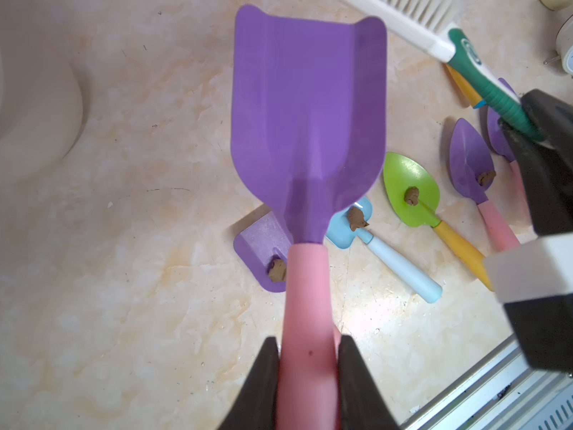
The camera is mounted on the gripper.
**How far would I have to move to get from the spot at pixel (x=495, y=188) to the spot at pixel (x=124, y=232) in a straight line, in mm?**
494 millimetres

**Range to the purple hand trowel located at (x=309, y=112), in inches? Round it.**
5 inches

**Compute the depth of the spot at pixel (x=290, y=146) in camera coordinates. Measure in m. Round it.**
0.12 metres

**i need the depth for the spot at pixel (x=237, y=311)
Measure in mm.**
293 millimetres

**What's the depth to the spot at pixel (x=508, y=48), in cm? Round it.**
35 centimetres

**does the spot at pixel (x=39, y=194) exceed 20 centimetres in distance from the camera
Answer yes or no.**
yes

